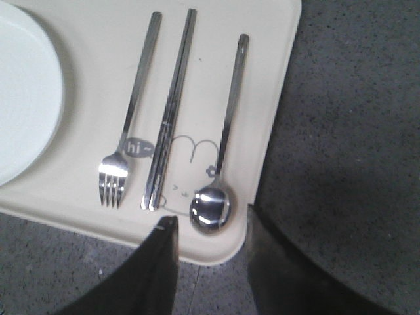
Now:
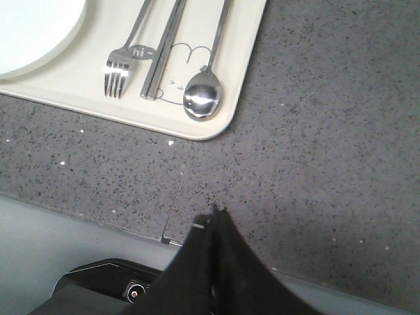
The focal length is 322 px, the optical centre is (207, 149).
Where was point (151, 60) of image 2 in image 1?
[149, 159]
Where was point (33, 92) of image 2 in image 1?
[22, 202]
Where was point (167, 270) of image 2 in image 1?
on the gripper
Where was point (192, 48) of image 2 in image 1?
[196, 143]
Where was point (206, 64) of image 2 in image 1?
[213, 165]
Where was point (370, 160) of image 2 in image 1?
[393, 285]
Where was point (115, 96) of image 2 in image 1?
[113, 206]
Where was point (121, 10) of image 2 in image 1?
[108, 88]
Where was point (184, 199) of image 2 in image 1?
out of view
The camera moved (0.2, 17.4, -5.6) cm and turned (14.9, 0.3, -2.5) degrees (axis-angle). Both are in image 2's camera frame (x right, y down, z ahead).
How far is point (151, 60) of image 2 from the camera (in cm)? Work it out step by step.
Same point in image 1: (149, 159)
Lens distortion: small
Corrected for the turn = (149, 159) rotated by (-14.9, -0.3, 2.5) degrees = (142, 243)
Disparity in y = 243 - 60 = 183 px
Pixels from centre = 243 - 149 = 94 px
Depth = (focal length · move down - pixels from centre · move ahead) / disparity = (322 · 17.4 - 94 · (-5.6)) / 183 = (5602.8 - (-526.4)) / 183 = 6129.2 / 183 = 33.5 cm
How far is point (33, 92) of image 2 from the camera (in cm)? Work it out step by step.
Same point in image 1: (22, 202)
Lens distortion: small
Corrected for the turn = (22, 202) rotated by (-14.9, -0.3, 2.5) degrees = (1, 285)
Disparity in y = 285 - 92 = 193 px
Pixels from centre = 285 - 149 = 136 px
Depth = (focal length · move down - pixels from centre · move ahead) / disparity = (322 · 17.4 - 136 · (-5.6)) / 193 = (5602.8 - (-761.6)) / 193 = 6364.4 / 193 = 33.0 cm
